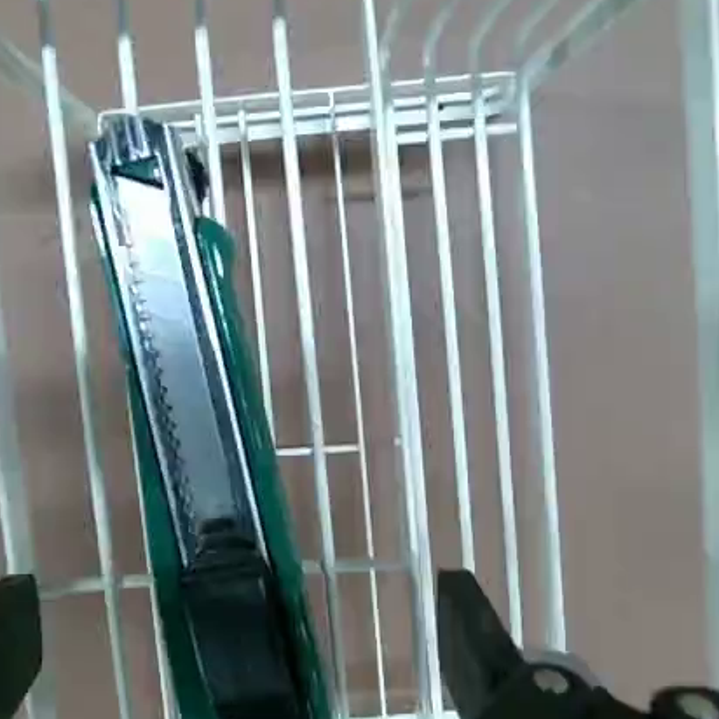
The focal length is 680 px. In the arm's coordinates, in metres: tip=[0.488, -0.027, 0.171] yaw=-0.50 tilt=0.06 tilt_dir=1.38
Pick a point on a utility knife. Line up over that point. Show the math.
Utility knife: at (184, 477)
Spot straight below the gripper: (244, 576)
Gap right in the picture ~ -0.015 m
Gap up in the picture ~ 0.023 m
Picture right, in the arm's axes = (cos(yaw), sin(yaw)) = (cos(-0.50), sin(-0.50)) = (0.878, -0.479)
Picture up, in the arm's axes = (-sin(yaw), cos(yaw)) = (0.479, 0.878)
Move = gap right * picture right + gap up * picture up = -0.015 * (0.878, -0.479) + 0.023 * (0.479, 0.878) = (-0.002, 0.027) m
New position = tip + move = (0.488, -0.027) + (-0.002, 0.027) = (0.486, 0.000) m
Length of the move = sqrt((-0.002)**2 + 0.027**2) = 0.027 m
Lined up to begin with (within 0.02 m)? 0.027 >= 0.02, so no
